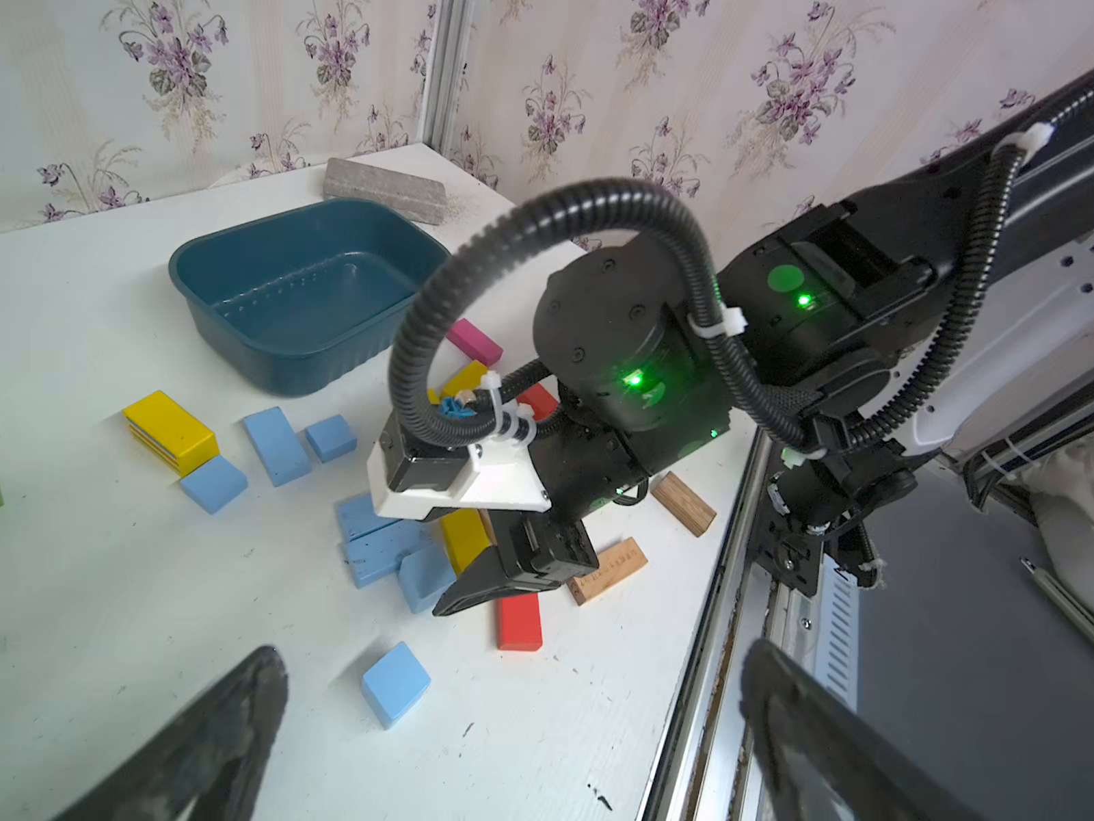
Prompt: In a per-half count of items, which half's total, right or left, does the yellow block at (166,429) not add to?
Response: right

Prompt: If a person looks straight into the lens, is the blue building block at (394,682) on their right side relative to the yellow block at (166,429)?
Response: no

